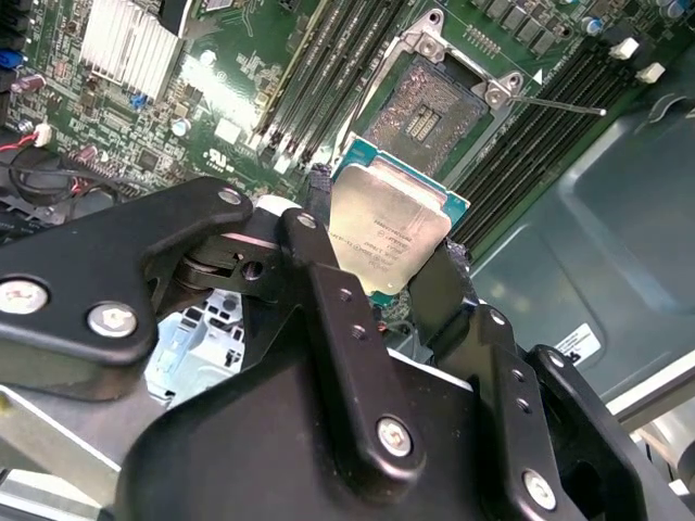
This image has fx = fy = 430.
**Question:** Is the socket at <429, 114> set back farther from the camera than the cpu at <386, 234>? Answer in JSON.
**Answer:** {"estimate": true}

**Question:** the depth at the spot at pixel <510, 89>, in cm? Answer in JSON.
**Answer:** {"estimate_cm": 23.8}

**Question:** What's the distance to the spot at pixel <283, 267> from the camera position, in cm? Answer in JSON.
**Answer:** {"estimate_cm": 10.1}

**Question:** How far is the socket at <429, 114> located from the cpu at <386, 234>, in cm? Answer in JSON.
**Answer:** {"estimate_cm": 12.9}

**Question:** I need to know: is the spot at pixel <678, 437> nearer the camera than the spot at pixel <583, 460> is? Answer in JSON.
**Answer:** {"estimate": false}

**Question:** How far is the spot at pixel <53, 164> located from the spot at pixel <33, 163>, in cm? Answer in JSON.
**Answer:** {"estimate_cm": 1.1}

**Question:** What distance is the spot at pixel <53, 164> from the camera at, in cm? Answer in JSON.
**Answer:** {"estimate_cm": 27.8}

